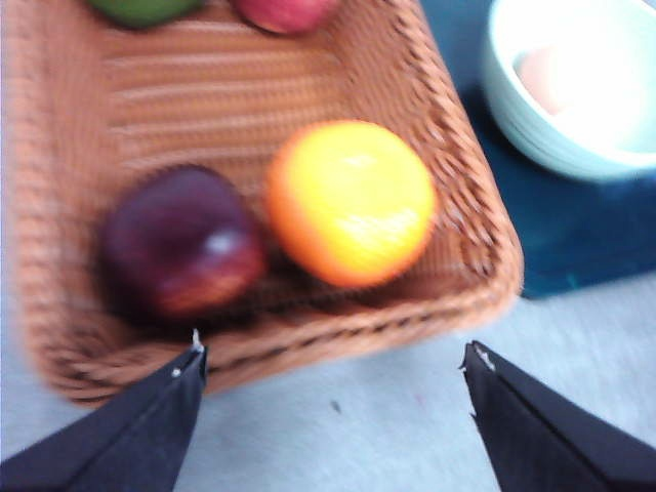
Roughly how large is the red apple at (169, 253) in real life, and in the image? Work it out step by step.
Real span ~ 5.5 cm
Opposite edges: (117, 288), (243, 205)
Span in the image = sqrt((243 - 117)**2 + (288 - 205)**2) = 151 px
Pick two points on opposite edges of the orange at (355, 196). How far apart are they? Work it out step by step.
Real span ~ 7.0 cm
Opposite edges: (293, 258), (406, 146)
Span in the image = sqrt((406 - 293)**2 + (258 - 146)**2) = 159 px
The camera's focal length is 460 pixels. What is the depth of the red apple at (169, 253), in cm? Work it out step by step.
Distance = focal length * real span / span in the image = 460 * 5.5 / 151 = 16.8 cm
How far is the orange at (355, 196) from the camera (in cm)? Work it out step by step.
Distance = focal length * real span / span in the image = 460 * 7.0 / 159 = 20.3 cm
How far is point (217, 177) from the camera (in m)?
0.187
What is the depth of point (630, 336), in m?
0.275
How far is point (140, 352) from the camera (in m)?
0.169
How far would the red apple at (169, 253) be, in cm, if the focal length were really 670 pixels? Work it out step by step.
Distance = focal length * real span / span in the image = 670 * 5.5 / 151 = 24.4 cm
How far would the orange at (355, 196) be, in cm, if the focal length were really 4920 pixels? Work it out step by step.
Distance = focal length * real span / span in the image = 4920 * 7.0 / 159 = 216.6 cm
